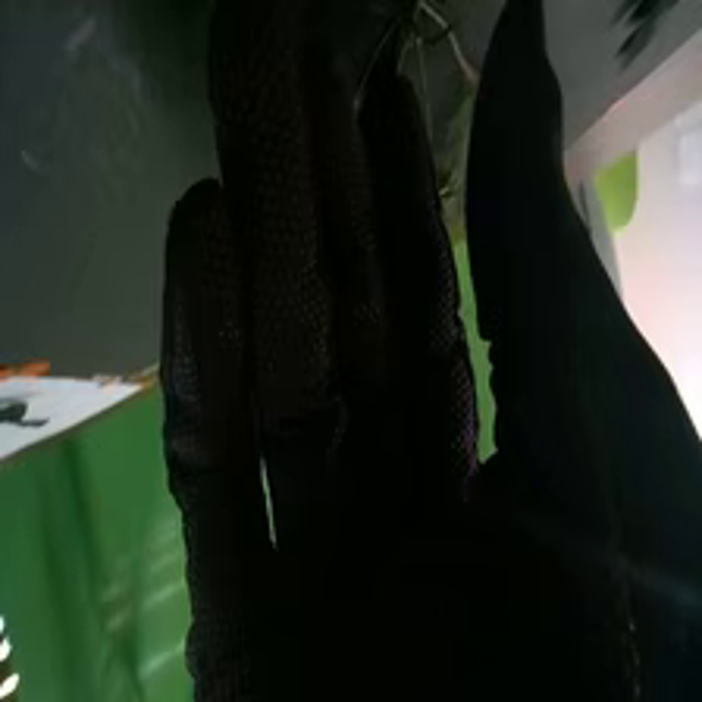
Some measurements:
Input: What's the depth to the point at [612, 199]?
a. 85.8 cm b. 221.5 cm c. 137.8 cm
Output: b. 221.5 cm
